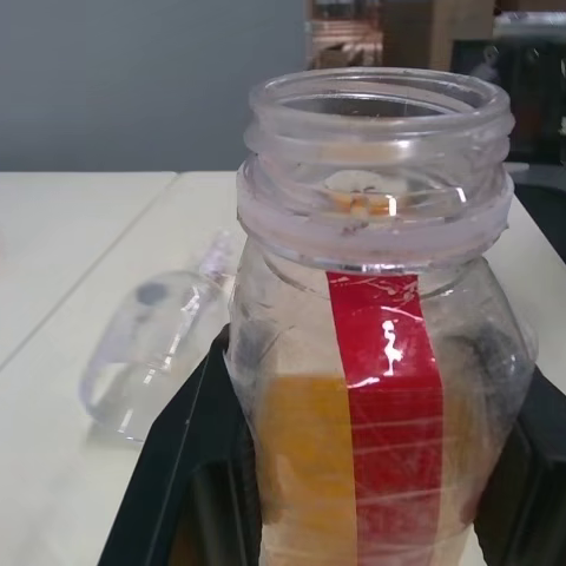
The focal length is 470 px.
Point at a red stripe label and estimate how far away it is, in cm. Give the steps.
Position in the image: (392, 377)
Edge pixels: (351, 422), (443, 412)
Span in pixels = √((443 − 351)² + (422 − 412)²) = 93 px
Actual span ≈ 1.1 cm
Depth = focal length × actual span ÷ span in pixels = 470 × 1.1 ÷ 93 = 5.6 cm
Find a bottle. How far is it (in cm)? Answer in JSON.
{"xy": [419, 395], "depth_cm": 5.7}
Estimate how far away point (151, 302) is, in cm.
26.8
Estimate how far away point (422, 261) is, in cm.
6.3
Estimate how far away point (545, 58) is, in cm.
13.9
